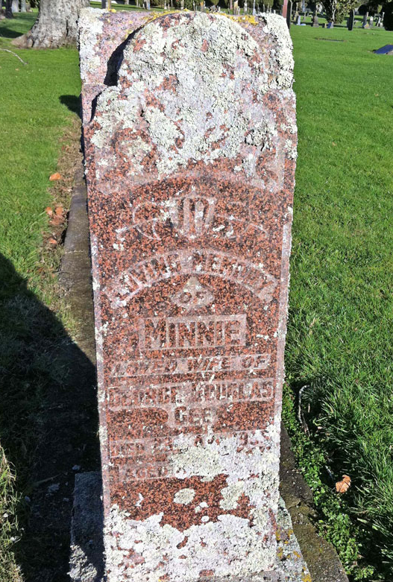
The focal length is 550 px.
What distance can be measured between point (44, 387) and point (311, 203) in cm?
404

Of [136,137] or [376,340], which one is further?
[376,340]

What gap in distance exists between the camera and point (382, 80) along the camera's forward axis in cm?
1464

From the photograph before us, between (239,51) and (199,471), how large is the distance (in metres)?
1.48

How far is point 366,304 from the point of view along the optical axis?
171 inches

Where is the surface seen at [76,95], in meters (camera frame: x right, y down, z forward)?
(-2.46, -4.00, 11.23)

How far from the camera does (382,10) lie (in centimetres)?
4482

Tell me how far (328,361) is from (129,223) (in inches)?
90.6

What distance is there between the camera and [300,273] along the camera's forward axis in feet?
15.8

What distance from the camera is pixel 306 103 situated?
11.3 meters

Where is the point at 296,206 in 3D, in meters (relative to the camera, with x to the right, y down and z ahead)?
(1.16, -0.98, 6.32)

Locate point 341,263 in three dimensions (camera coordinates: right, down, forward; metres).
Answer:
(1.34, -0.25, 5.04)

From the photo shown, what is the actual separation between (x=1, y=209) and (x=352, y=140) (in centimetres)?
582

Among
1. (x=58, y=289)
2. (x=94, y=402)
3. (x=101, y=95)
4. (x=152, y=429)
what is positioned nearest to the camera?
(x=101, y=95)

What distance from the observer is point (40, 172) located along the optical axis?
706cm

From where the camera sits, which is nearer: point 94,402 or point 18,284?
point 94,402

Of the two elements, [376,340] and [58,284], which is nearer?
[376,340]

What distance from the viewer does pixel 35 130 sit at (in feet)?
29.4

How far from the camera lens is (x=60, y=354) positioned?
3.83 m

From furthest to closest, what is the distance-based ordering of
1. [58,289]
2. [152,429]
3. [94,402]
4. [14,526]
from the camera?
1. [58,289]
2. [94,402]
3. [14,526]
4. [152,429]

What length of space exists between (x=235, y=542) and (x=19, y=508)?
3.92 feet

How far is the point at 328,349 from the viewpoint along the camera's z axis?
3.80 m

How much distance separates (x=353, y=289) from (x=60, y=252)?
2.73 m
